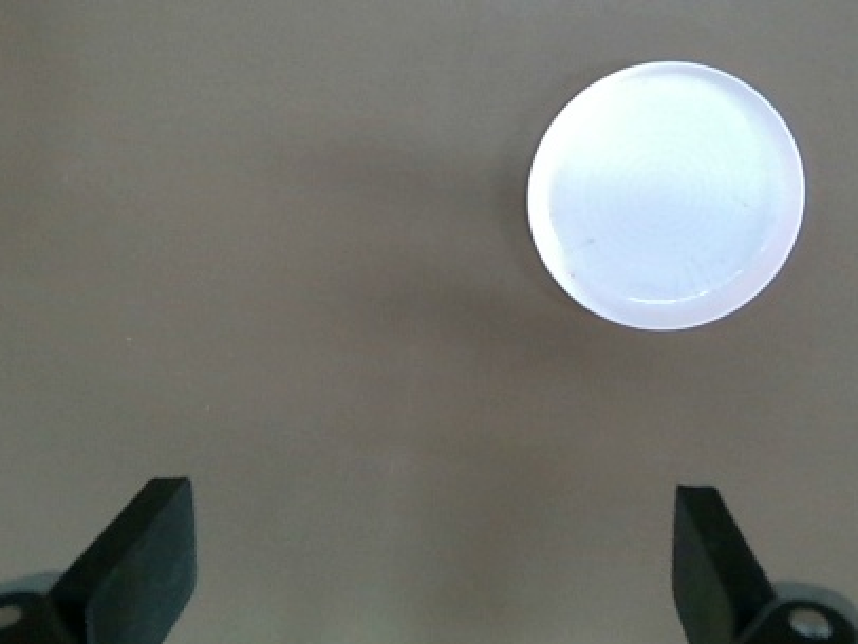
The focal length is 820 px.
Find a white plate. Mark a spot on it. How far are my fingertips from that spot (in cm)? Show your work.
Where the fingertips would meet: at (441, 503), depth ≈ 16.4 cm
White plate: at (666, 182), depth ≈ 56.1 cm
Forward = object depth − fingertip depth = 56.1 − 16.4 = 39.7 cm
Right of the fingertips ≈ 12.8 cm
Down from the fingertips ≈ -7.6 cm
Straight-line distance = √(forward² + right² + down²) = √(39.7² + 12.8² + (-7.6)²) = 42.4 cm
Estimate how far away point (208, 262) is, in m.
0.598
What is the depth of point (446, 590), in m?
0.641
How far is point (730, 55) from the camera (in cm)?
54.6
